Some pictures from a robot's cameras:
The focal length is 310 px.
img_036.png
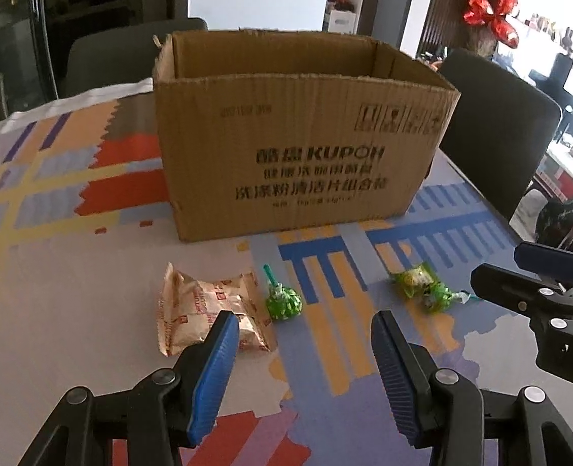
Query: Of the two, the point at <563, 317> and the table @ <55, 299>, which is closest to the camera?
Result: the point at <563, 317>
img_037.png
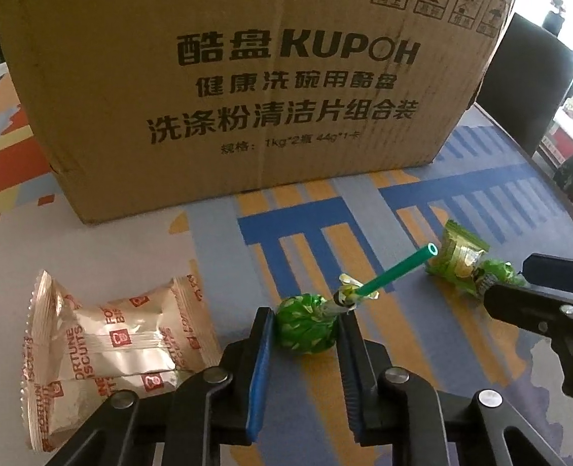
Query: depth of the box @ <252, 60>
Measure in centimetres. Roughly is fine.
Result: 10 cm
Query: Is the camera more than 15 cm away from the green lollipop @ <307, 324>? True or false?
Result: false
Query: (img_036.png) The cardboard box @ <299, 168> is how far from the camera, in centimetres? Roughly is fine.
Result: 23 cm
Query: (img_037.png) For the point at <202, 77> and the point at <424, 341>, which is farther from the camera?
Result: the point at <424, 341>
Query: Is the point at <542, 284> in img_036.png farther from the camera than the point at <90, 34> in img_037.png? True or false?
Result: true
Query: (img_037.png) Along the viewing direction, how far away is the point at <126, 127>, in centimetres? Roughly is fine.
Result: 11 cm
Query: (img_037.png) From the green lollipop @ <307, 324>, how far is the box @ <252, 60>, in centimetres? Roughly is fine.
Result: 10 cm
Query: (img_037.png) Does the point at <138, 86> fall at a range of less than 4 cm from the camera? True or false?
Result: false
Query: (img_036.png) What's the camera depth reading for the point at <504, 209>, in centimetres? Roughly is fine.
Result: 60 cm
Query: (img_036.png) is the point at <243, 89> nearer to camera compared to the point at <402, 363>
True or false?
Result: false
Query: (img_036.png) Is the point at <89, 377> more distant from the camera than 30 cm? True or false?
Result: false
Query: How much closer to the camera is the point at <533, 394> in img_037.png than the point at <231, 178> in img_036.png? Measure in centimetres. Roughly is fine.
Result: 11 cm
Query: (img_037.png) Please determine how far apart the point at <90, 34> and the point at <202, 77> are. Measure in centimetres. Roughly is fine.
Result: 5 cm
